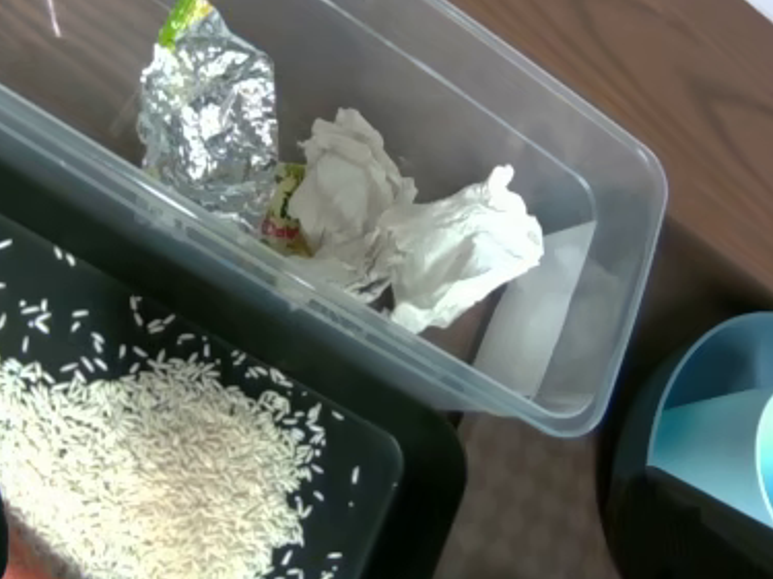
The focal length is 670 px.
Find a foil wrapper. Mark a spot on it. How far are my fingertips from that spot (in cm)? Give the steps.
Where the fingertips would meet: at (296, 506), depth ≈ 9.5 cm
Foil wrapper: at (209, 75), depth ≈ 28.5 cm
Ahead = object depth − fingertip depth = 28.5 − 9.5 = 19.0 cm
Right of the fingertips ≈ -3.9 cm
Down from the fingertips ≈ -11.6 cm
Distance = √(ahead² + right² + down²) = √(19.0² + (-3.9)² + (-11.6)²) = 22.6 cm
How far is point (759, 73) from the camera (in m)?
0.470
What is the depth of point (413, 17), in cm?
27.0
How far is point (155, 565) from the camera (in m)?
0.267
